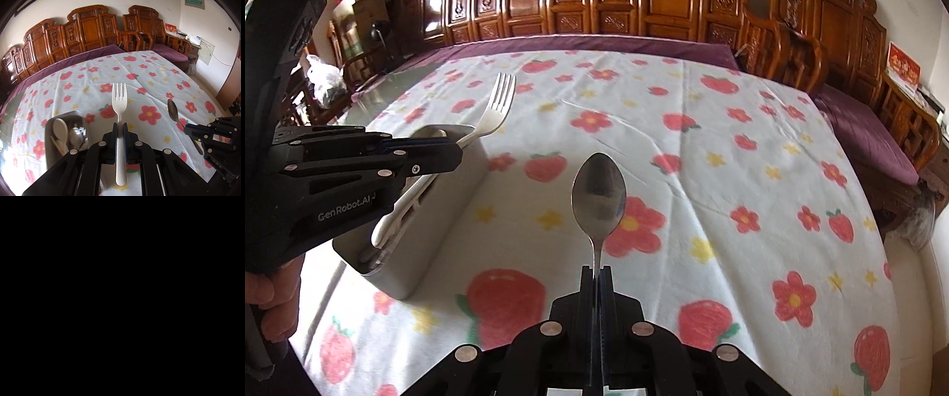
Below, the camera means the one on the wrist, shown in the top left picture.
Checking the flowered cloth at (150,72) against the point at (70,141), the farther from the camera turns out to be the flowered cloth at (150,72).
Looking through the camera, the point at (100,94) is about 13 inches away.
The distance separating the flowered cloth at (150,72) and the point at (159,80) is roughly 3 inches.
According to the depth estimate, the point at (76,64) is 20 inches from the camera.
